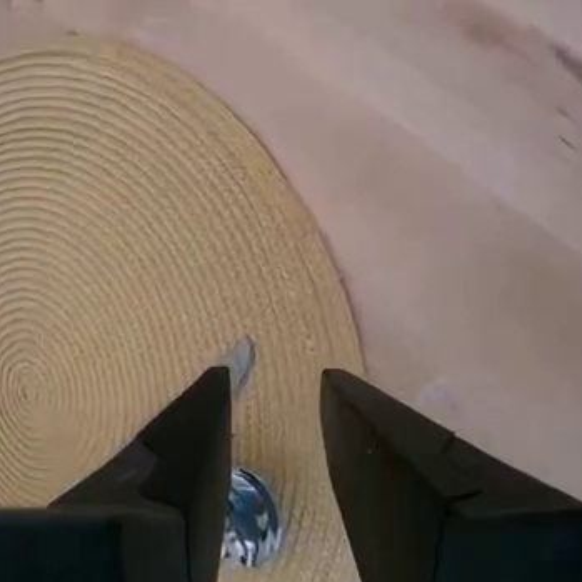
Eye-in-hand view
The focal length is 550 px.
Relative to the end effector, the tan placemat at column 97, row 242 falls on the left.
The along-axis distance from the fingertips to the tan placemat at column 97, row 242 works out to 0.162 meters.
